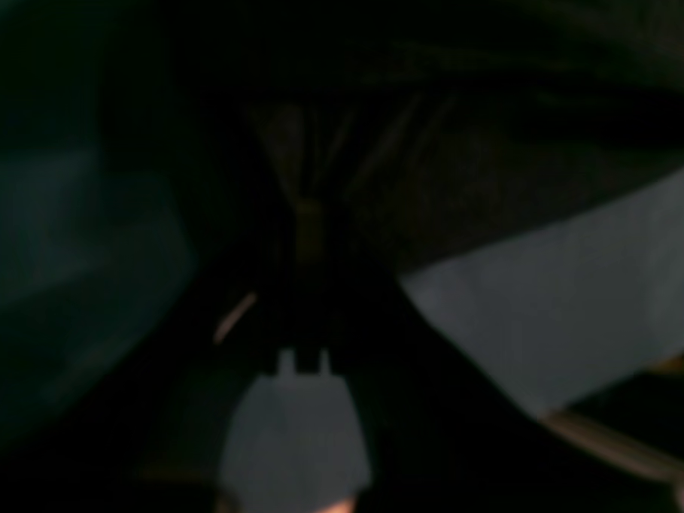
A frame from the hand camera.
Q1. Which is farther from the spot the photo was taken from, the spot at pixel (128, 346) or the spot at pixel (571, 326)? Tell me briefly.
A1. The spot at pixel (571, 326) is farther.

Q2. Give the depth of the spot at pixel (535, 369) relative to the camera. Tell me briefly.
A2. Close to 20.2cm.

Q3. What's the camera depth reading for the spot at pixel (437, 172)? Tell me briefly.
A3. Close to 15.3cm.

